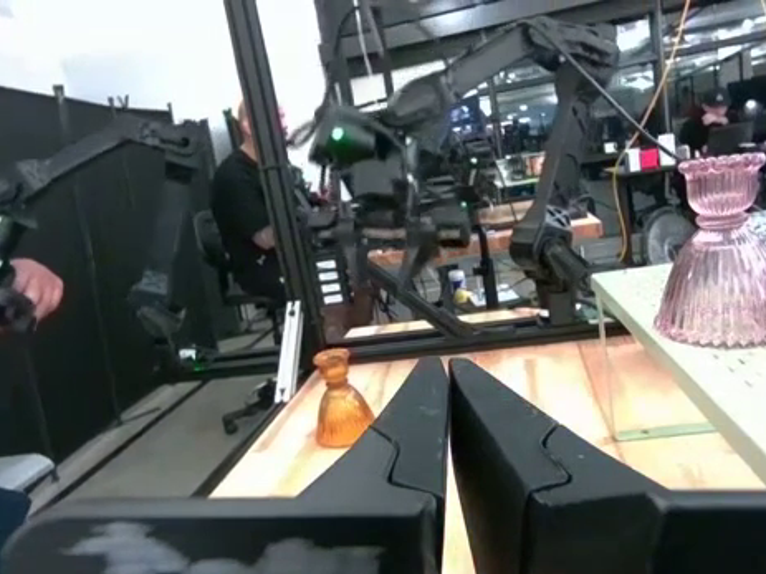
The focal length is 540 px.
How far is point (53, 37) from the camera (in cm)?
314.3
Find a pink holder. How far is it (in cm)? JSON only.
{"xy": [725, 303], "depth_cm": 26.4}
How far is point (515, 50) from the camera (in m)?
0.666
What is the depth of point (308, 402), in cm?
67.5
